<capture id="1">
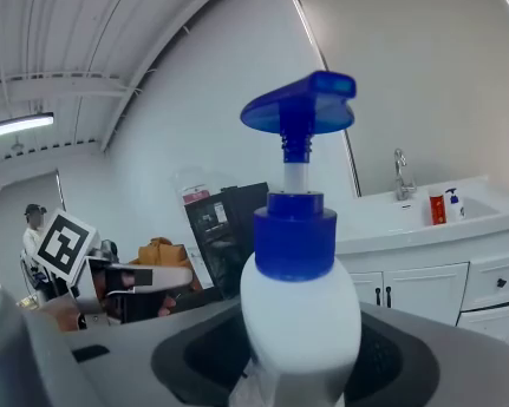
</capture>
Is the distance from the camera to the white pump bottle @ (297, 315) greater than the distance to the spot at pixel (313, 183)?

Nope

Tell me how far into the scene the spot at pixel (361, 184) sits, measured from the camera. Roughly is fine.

~955 millimeters

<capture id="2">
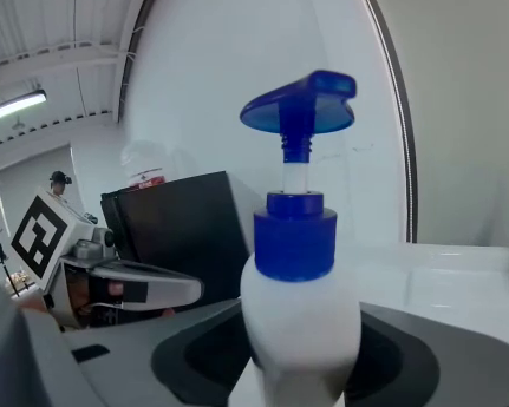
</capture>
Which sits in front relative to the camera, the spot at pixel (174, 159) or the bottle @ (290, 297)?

The bottle @ (290, 297)

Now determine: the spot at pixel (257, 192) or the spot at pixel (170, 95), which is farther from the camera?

The spot at pixel (170, 95)

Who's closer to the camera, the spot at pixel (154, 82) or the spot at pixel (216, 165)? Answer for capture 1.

The spot at pixel (216, 165)

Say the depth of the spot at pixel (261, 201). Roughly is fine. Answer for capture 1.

~1091 millimeters

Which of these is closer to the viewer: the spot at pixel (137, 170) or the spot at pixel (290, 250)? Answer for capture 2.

The spot at pixel (290, 250)

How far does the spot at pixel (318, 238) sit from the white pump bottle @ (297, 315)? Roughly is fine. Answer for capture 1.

~34 millimeters

